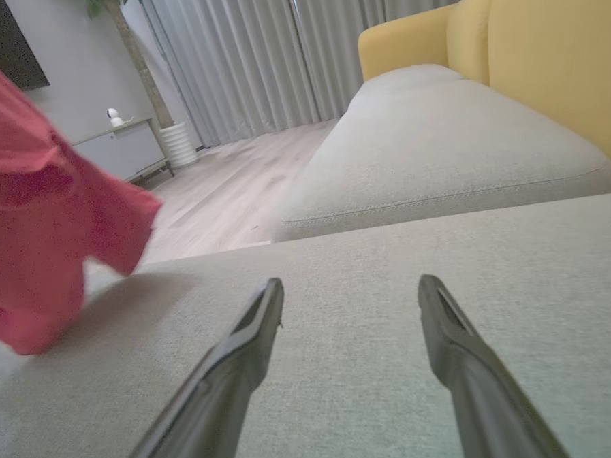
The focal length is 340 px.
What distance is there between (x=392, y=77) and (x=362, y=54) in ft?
2.74

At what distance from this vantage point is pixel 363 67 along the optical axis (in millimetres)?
2627

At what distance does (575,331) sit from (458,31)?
2.02 m

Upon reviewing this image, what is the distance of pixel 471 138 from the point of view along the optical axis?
577mm

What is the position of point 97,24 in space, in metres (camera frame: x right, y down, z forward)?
(-1.669, -1.642, 3.001)

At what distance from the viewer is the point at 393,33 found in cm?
240.5

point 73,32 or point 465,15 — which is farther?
point 73,32

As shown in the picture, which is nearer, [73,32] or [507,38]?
[507,38]

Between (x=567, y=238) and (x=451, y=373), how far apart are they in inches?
9.36

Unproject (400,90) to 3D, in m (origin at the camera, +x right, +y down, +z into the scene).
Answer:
(0.366, -0.528, 1.300)

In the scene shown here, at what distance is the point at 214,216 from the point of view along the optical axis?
1801 millimetres

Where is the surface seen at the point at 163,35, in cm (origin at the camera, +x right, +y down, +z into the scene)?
(-141.0, -193.6, 369.1)

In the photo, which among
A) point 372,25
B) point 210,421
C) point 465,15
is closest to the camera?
point 210,421

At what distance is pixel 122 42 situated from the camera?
3.21 metres

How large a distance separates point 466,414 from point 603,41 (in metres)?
0.68

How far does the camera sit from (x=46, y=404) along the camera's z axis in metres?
0.24

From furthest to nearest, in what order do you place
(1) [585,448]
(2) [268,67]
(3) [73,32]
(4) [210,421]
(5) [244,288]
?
(2) [268,67], (3) [73,32], (5) [244,288], (1) [585,448], (4) [210,421]

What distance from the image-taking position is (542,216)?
0.942ft

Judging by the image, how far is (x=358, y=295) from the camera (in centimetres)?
24.5

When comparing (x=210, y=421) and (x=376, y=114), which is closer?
(x=210, y=421)

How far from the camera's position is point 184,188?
2594mm

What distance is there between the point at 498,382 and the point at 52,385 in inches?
12.52

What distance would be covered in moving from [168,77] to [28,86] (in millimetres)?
1626
